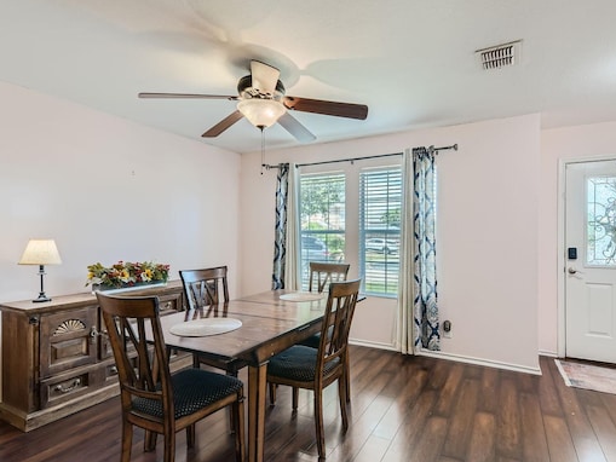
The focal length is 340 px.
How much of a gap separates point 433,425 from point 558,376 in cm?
161

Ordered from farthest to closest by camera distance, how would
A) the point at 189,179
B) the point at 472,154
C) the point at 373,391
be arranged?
the point at 189,179 → the point at 472,154 → the point at 373,391

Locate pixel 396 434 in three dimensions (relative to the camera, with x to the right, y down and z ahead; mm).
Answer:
(580, 1328, 2131)

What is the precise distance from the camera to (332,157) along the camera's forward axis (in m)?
4.23

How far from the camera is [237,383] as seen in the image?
1924 millimetres

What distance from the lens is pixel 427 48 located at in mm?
2054

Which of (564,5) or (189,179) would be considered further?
(189,179)

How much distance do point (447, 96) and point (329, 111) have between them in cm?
121

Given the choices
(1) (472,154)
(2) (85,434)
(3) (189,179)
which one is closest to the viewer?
(2) (85,434)

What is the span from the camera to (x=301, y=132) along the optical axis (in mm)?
2615

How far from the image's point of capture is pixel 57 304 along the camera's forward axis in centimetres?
259

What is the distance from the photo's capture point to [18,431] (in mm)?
2412

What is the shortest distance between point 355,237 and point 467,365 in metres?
1.83

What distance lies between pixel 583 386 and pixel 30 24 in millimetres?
4640

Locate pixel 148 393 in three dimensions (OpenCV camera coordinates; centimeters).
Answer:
(-72, 74, 160)

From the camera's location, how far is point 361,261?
13.2ft

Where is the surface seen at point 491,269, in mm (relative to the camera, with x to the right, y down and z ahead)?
(1854, 384, 3236)

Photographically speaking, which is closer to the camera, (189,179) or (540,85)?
(540,85)

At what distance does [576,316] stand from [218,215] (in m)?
4.35

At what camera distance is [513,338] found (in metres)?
3.11

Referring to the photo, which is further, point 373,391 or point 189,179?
point 189,179

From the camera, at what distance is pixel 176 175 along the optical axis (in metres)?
4.07

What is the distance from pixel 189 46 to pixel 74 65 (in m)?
0.93
